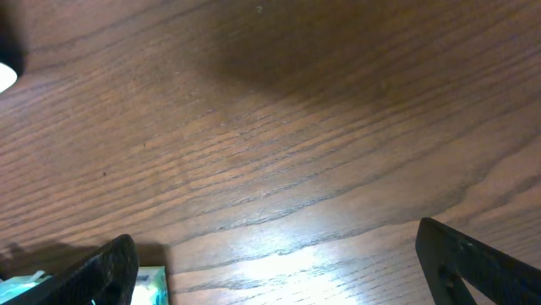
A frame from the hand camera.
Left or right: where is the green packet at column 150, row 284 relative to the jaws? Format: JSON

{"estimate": "left"}

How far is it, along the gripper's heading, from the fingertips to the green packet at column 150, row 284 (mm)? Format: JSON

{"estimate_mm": 54}

